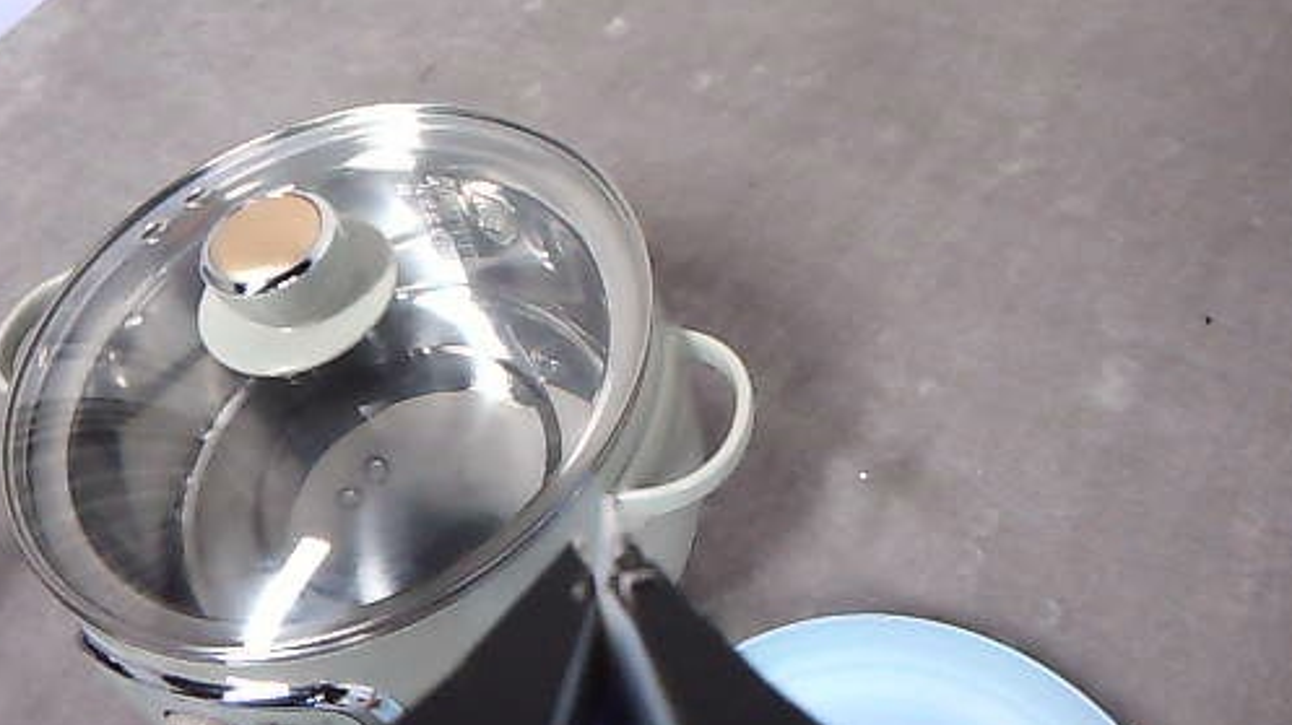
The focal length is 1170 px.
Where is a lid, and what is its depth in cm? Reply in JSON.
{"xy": [279, 482], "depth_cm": 46.5}
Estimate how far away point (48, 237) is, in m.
0.651
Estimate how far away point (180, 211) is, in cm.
41.1
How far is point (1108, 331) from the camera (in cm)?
49.0
